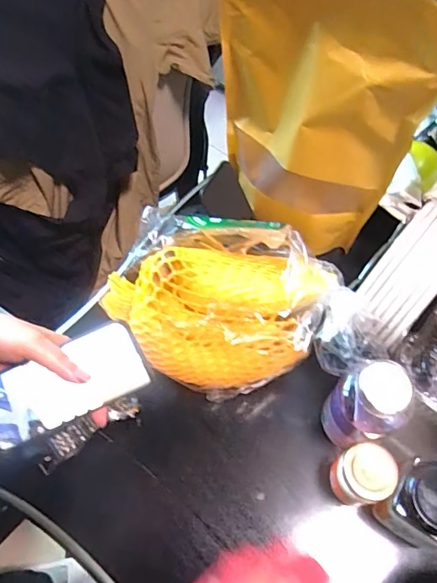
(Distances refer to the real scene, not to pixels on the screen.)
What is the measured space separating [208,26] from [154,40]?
105 millimetres

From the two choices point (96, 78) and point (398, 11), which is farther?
point (96, 78)

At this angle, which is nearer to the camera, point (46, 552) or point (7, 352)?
point (7, 352)

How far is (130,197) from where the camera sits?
34.14 inches

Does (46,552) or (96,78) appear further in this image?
(46,552)

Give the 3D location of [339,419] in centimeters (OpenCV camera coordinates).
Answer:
(11.9, 12.5, 44.7)

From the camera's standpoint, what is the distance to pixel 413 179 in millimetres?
520

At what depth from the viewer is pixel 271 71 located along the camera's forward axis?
0.467m

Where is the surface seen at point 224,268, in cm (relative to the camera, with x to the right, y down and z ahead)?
(0.7, -2.3, 45.9)

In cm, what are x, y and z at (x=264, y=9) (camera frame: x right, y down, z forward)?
(4.2, -25.4, 41.3)

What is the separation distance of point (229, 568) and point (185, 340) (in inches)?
8.44

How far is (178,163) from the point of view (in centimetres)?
94.5

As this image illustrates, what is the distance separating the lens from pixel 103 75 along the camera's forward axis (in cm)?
67.9

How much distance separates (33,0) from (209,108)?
0.407 metres

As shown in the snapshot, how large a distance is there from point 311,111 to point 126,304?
0.900 feet

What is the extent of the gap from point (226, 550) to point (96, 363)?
0.705 ft

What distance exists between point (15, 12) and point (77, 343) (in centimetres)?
44.9

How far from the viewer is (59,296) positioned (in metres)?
0.911

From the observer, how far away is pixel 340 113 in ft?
1.425

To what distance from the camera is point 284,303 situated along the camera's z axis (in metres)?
0.442

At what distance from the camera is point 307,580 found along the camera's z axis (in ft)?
1.376

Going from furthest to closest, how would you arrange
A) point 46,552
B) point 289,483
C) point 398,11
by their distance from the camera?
1. point 46,552
2. point 289,483
3. point 398,11

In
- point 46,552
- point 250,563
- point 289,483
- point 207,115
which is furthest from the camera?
point 46,552
